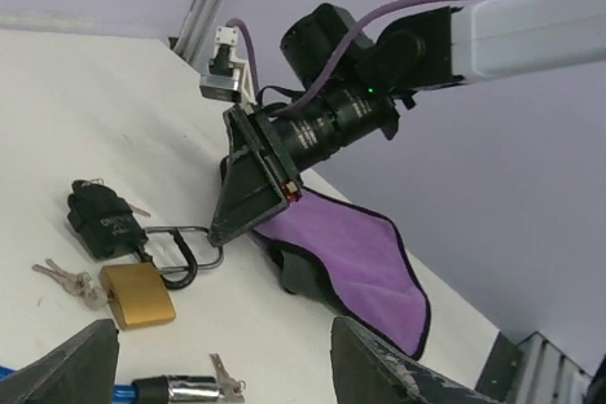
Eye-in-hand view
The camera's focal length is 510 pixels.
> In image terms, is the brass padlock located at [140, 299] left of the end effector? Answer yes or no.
Yes.
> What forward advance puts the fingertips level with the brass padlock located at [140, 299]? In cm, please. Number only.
15.1
